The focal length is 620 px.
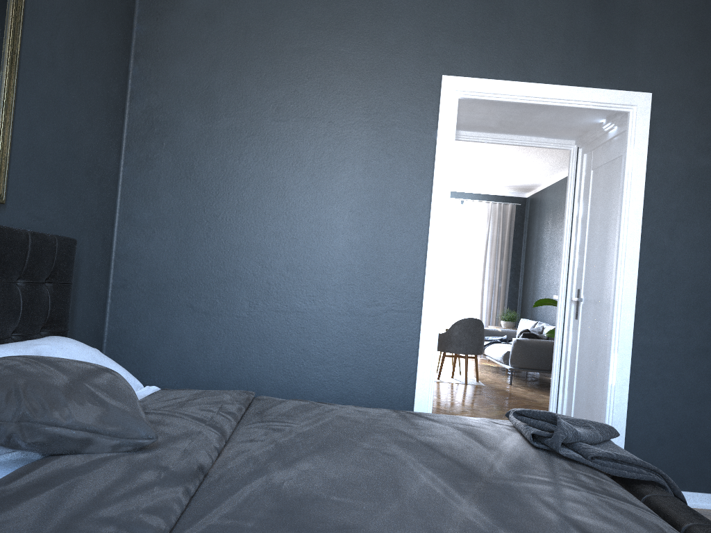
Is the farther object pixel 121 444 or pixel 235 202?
pixel 235 202

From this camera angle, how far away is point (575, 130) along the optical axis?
4.14 meters

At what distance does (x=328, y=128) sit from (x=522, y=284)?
8.15 metres

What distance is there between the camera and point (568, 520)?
49.7 inches

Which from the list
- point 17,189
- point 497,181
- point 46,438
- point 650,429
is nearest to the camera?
point 46,438

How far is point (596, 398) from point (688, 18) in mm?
2266

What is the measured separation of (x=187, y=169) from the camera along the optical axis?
3470 mm

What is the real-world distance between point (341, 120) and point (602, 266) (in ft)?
6.16

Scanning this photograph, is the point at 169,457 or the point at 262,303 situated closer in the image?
the point at 169,457

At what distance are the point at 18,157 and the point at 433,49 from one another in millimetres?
2210

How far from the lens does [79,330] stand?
3137 mm

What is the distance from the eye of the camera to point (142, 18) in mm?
3488

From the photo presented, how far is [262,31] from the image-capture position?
11.4 ft

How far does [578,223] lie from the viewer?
4314mm

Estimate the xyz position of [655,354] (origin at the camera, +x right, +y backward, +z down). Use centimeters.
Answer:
(167, -344, 44)

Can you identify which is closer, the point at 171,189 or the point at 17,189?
the point at 17,189

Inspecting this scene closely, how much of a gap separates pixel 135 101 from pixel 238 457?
2.58m

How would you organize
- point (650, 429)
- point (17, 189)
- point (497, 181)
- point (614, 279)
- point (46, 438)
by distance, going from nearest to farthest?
1. point (46, 438)
2. point (17, 189)
3. point (650, 429)
4. point (614, 279)
5. point (497, 181)

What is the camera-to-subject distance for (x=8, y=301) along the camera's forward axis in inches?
86.4

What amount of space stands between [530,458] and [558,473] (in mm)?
119

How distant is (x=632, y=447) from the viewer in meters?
3.43

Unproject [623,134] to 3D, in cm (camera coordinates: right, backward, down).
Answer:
(162, -371, -86)

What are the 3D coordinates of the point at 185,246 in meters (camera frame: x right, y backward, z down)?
(-0.95, -3.46, -0.17)
